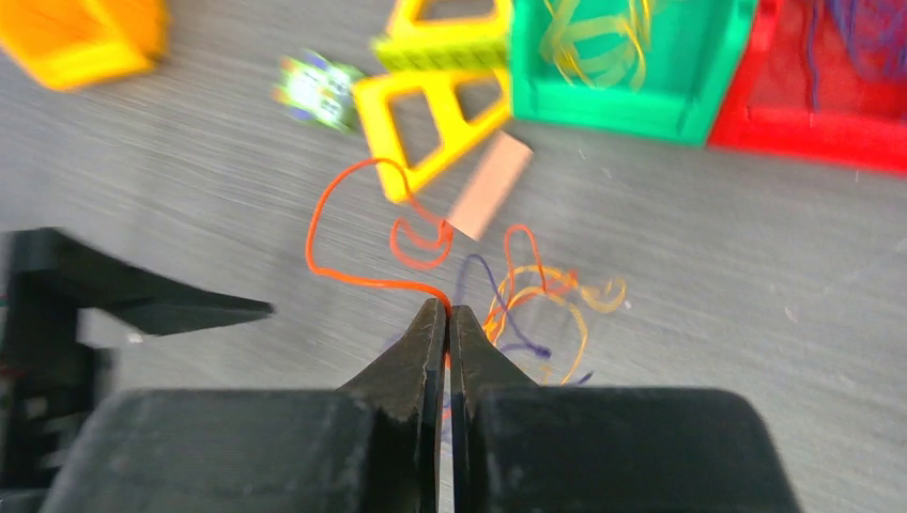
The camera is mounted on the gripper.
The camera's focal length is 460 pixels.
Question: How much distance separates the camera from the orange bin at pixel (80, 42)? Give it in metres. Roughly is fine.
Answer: 0.42 m.

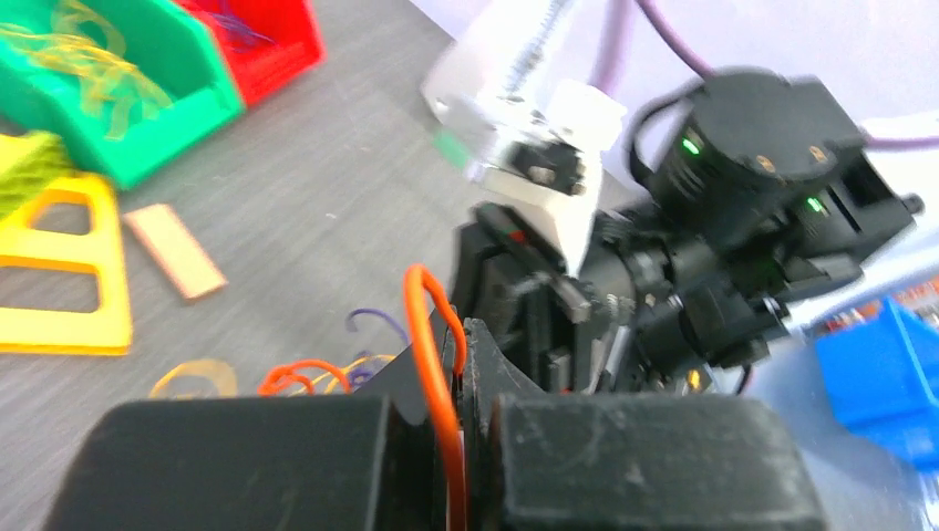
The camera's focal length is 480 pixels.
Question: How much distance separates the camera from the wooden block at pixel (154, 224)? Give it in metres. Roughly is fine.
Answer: 0.33 m.

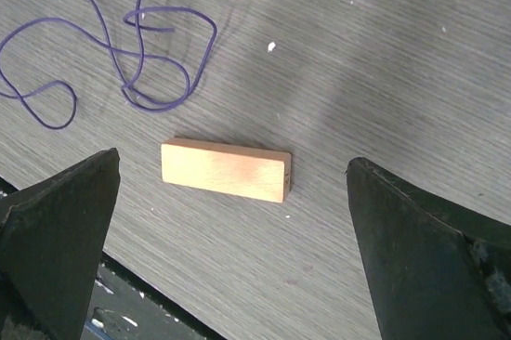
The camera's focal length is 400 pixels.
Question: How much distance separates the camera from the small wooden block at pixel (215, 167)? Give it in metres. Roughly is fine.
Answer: 0.23 m.

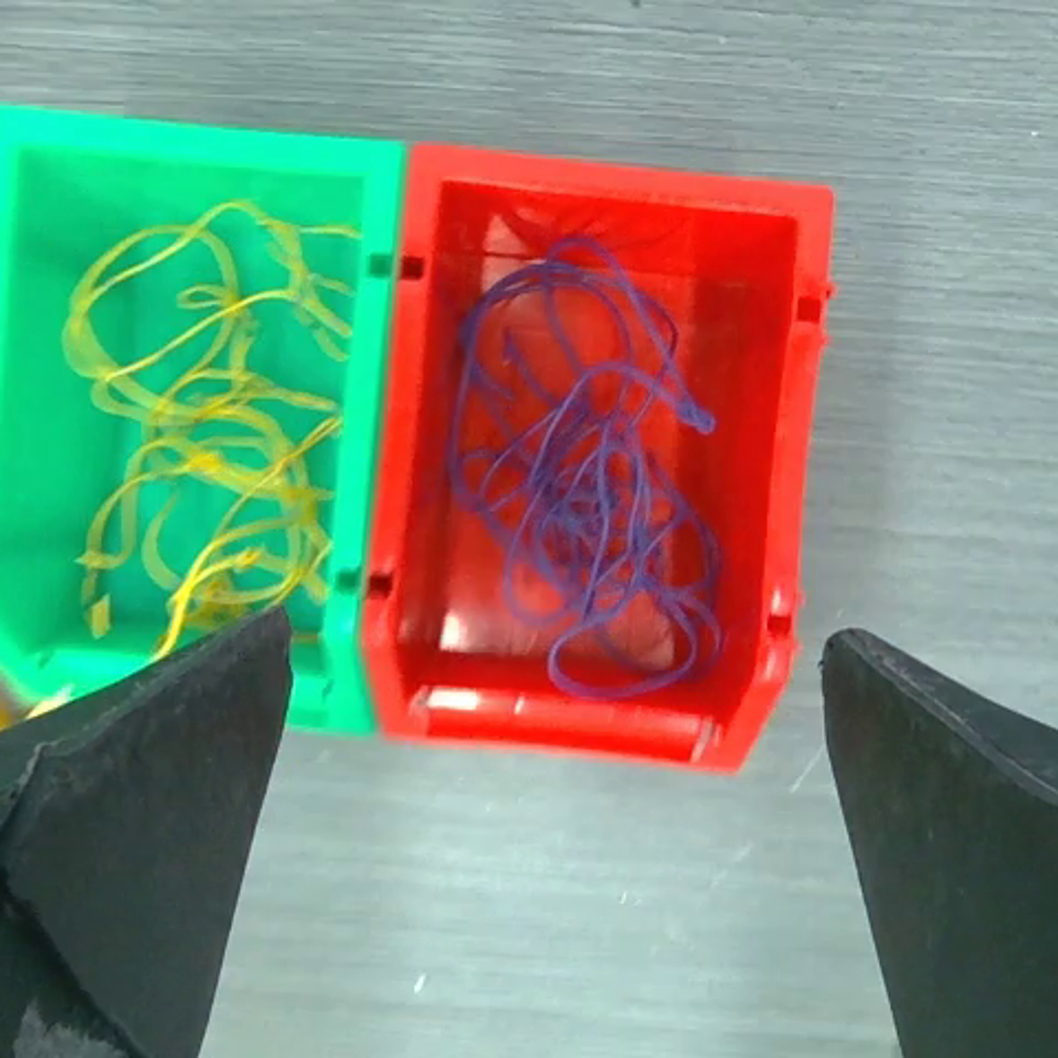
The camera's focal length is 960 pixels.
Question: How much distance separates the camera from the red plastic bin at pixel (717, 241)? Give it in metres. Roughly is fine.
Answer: 0.29 m.

